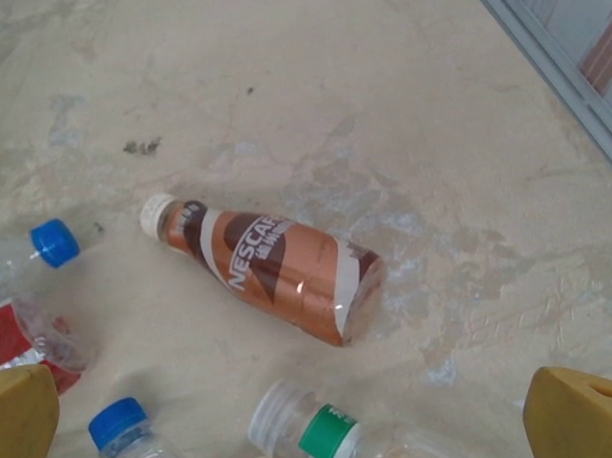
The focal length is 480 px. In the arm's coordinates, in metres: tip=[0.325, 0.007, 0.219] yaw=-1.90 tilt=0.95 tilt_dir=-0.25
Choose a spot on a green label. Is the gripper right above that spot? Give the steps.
Green label: pixel (331, 424)
Going straight down, the gripper lands at: (327, 435)
Offset right in the picture ≈ 0.002 m
Offset up in the picture ≈ 0.005 m
Picture right, in the arm's axes = (cos(yaw), sin(yaw)) = (cos(-1.90), sin(-1.90)) = (-0.323, -0.946)
Picture up, in the arm's axes = (-sin(yaw), cos(yaw)) = (0.946, -0.323)
Move = offset right × picture right + offset up × picture up = 0.002 × (-0.323, -0.946) + 0.005 × (0.946, -0.323) = (0.004, -0.004) m
New position = tip + move = (0.325, 0.007) + (0.004, -0.004) = (0.329, 0.003) m
Distance to move = √(0.004² + (-0.004)²) = 0.006 m
Lined up (within 0.02 m)? 0.006 < 0.02, so yes
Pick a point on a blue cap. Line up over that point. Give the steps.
Blue cap: pixel (53, 239)
Going straight down, the gripper lands at: (327, 435)
Offset right in the picture ≈ -0.174 m
Offset up in the picture ≈ 0.115 m
Picture right, in the arm's axes = (cos(yaw), sin(yaw)) = (cos(-1.90), sin(-1.90)) = (-0.323, -0.946)
Picture up, in the arm's axes = (-sin(yaw), cos(yaw)) = (0.946, -0.323)
Move = offset right × picture right + offset up × picture up = -0.174 × (-0.323, -0.946) + 0.115 × (0.946, -0.323) = (0.165, 0.127) m
New position = tip + move = (0.325, 0.007) + (0.165, 0.127) = (0.490, 0.134) m
Distance to move = √(0.165² + 0.127²) = 0.208 m
Lined up already (within 0.02 m)? 0.208 ≥ 0.02, so no
